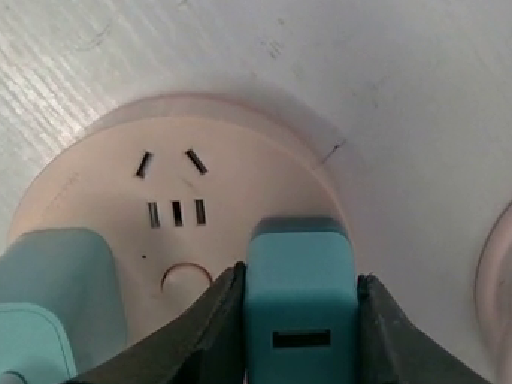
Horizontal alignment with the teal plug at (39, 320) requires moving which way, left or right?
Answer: left
